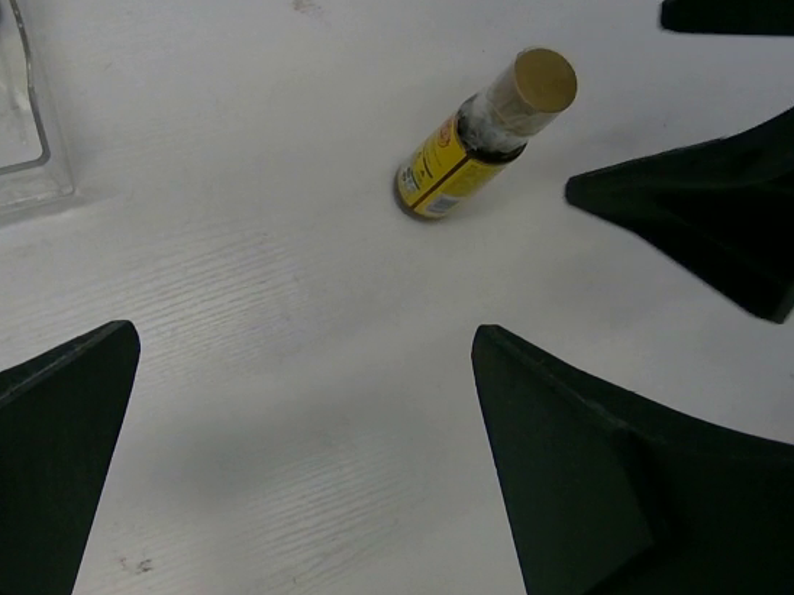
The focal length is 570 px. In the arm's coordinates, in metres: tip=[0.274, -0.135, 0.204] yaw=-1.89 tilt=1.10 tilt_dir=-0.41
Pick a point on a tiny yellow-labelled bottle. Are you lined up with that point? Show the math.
Tiny yellow-labelled bottle: pixel (494, 123)
Where the gripper would land if lowered straight down: (260, 363)
Error right in the image ≈ 0.088 m
Error up in the image ≈ 0.095 m
Image right, in the arm's axes = (cos(yaw), sin(yaw)) = (cos(-1.89), sin(-1.89)) = (-0.314, -0.949)
Image up, in the arm's axes = (-sin(yaw), cos(yaw)) = (0.949, -0.314)
Move = error right × image right + error up × image up = 0.088 × (-0.314, -0.949) + 0.095 × (0.949, -0.314) = (0.063, -0.113) m
New position = tip + move = (0.274, -0.135) + (0.063, -0.113) = (0.337, -0.248) m
Distance to move = √(0.063² + (-0.113)²) = 0.129 m
Lined up (within 0.02 m)? 0.129 ≥ 0.02, so no
